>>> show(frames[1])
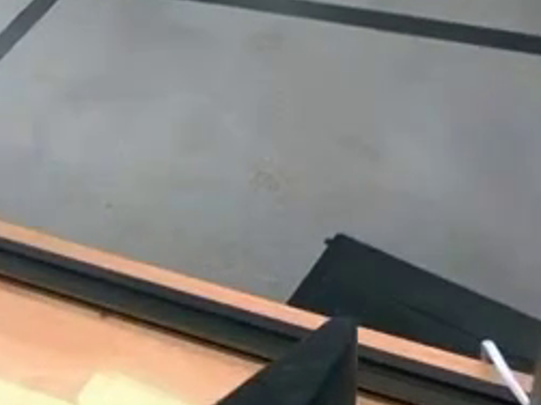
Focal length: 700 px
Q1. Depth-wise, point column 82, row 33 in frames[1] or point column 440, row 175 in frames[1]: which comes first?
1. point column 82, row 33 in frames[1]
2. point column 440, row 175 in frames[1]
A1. 2

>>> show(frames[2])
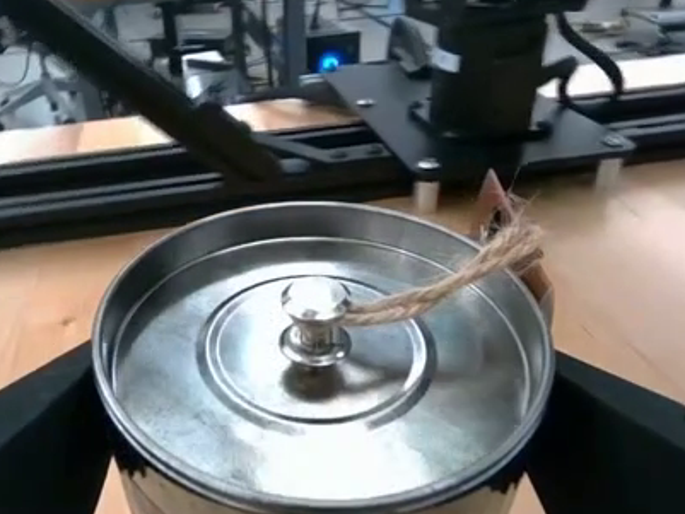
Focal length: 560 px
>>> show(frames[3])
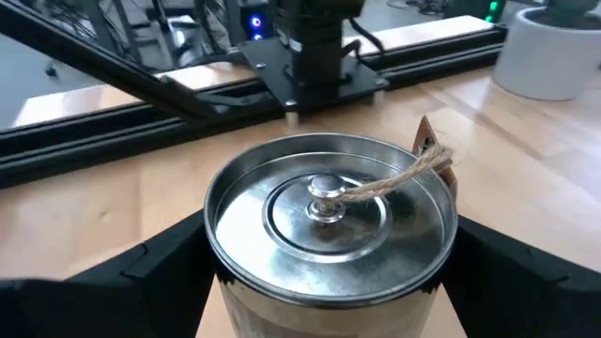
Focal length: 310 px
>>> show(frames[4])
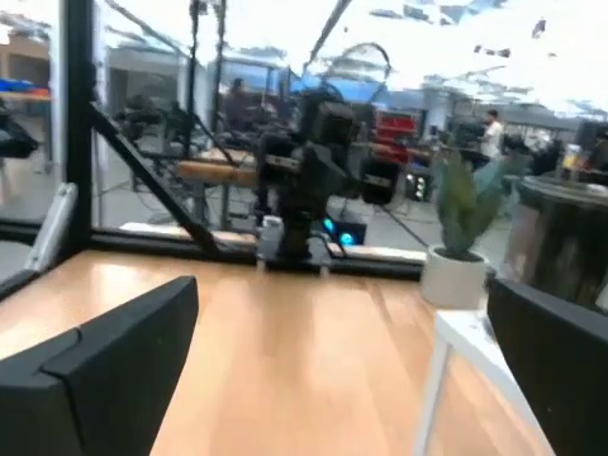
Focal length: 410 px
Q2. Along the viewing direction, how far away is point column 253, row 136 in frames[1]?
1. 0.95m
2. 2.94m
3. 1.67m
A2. 3

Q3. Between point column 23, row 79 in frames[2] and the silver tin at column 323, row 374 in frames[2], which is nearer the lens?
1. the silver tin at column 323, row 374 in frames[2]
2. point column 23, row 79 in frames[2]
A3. 1

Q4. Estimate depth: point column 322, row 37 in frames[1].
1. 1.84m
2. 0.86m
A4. 1

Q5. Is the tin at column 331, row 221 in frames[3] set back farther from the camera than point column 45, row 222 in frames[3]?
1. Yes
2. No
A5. 2

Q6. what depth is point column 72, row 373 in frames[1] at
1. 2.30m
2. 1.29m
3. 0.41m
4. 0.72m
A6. 3

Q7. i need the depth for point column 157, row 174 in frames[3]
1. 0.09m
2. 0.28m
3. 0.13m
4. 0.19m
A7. 2

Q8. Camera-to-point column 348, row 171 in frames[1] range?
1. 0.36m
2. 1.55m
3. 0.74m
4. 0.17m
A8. 2

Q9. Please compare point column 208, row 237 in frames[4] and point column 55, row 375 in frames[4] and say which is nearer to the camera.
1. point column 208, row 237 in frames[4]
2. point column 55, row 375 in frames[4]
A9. 2

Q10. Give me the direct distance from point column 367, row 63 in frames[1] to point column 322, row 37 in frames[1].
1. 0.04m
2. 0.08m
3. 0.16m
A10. 3

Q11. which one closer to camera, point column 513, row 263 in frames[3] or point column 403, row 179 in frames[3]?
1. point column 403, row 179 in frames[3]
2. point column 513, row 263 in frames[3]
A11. 2

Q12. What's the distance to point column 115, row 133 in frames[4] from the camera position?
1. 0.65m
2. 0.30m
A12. 1

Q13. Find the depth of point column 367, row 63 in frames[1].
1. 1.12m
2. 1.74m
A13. 2

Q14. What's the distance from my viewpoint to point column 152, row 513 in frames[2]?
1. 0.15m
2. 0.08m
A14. 2

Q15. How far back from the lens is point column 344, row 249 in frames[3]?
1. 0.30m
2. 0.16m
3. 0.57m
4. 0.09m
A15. 4

